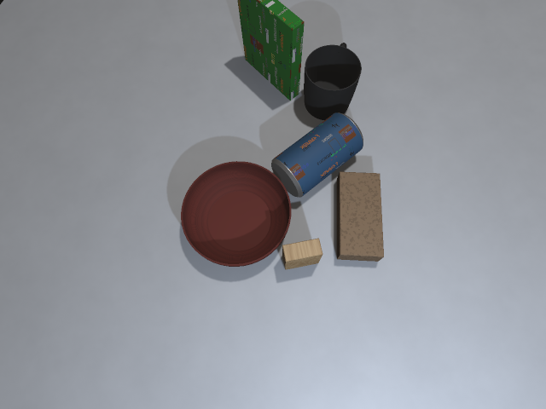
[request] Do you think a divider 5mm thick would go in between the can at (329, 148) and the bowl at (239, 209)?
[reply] yes
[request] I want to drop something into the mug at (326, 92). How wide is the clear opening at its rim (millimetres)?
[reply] approximately 77mm
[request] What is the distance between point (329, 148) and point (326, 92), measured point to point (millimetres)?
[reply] approximately 83mm
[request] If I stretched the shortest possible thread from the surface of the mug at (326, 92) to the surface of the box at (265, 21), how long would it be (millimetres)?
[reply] approximately 7mm
